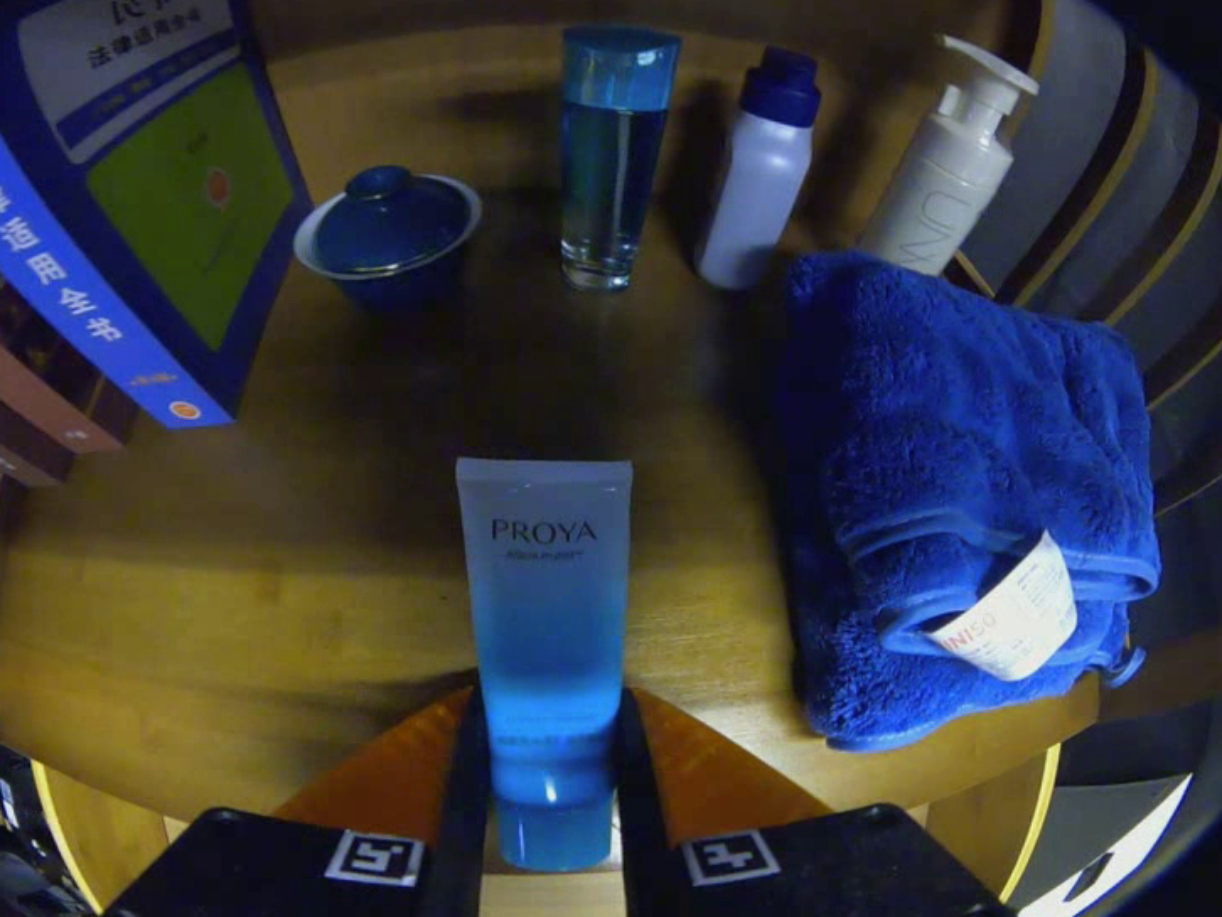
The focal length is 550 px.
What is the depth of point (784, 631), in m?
0.17
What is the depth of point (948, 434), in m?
0.11
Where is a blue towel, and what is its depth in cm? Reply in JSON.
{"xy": [968, 429], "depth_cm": 11.6}
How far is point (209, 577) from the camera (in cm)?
17.3
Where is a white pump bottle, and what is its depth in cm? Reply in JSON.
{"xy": [953, 167], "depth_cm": 14.3}
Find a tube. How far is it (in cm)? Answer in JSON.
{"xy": [540, 504], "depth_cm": 10.6}
